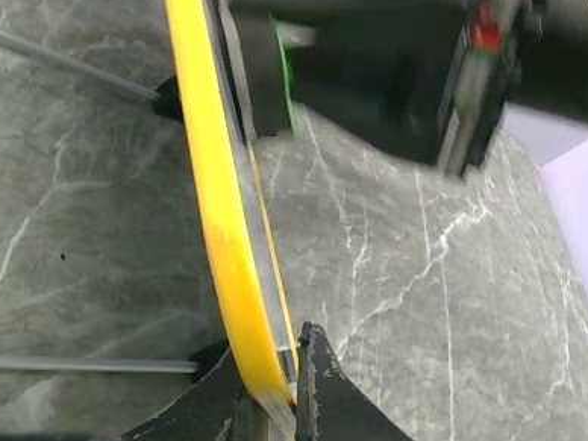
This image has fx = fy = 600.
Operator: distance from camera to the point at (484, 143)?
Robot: That's 8.5 inches.
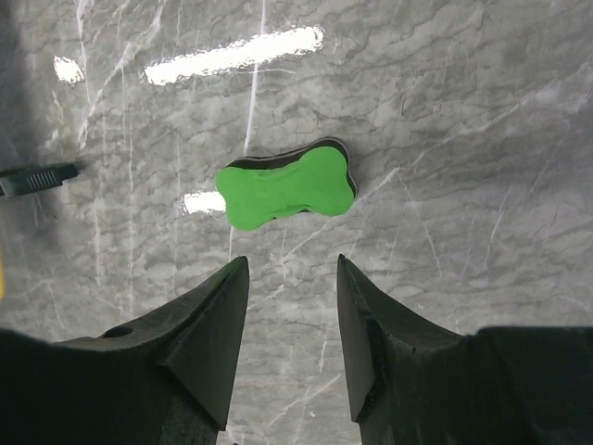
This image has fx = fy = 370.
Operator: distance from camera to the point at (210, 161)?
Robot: That's 8.5 inches.
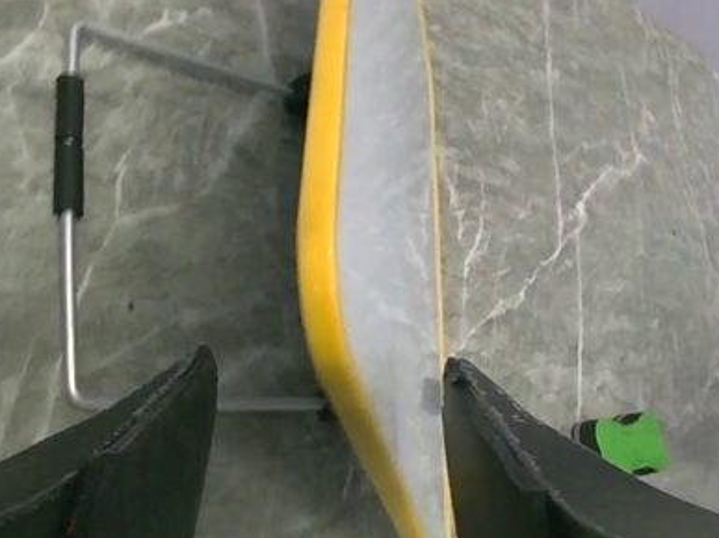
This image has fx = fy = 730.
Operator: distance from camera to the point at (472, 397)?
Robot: That's 4.7 inches.
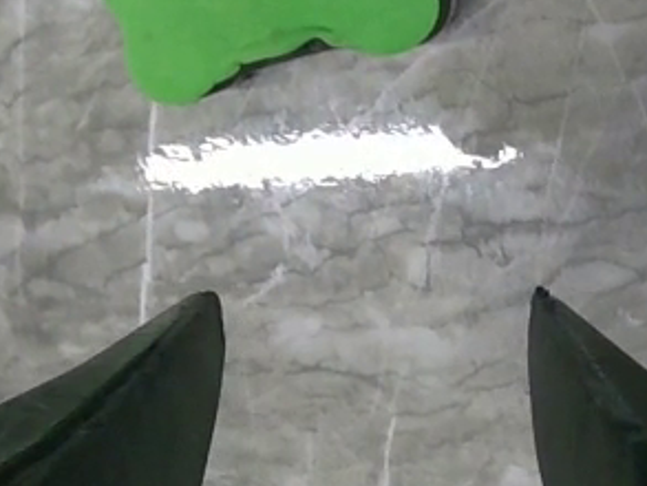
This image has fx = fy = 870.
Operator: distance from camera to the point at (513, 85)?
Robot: That's 7.2 inches.
